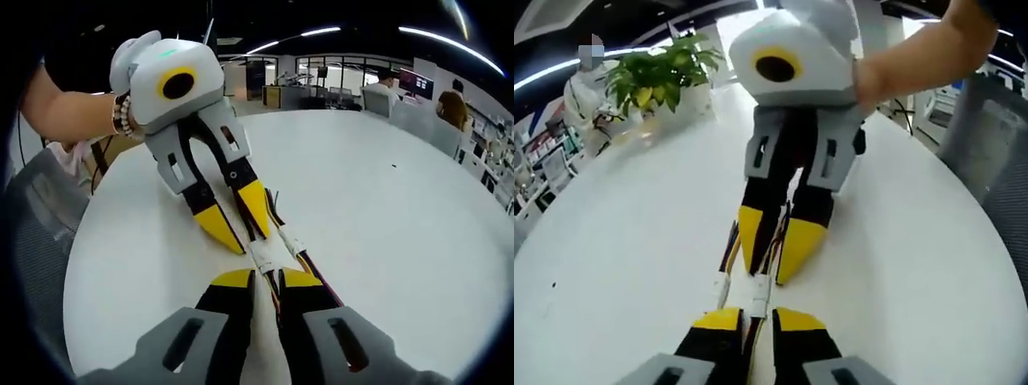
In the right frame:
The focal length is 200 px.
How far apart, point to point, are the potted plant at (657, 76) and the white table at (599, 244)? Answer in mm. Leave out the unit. 464
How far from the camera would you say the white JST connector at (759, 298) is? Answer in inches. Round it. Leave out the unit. 5
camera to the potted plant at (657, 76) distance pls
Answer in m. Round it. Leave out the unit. 0.43
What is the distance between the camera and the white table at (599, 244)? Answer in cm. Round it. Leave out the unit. 20
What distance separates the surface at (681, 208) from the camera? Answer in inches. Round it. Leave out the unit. 9
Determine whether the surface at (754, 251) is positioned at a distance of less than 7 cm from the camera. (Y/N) N.
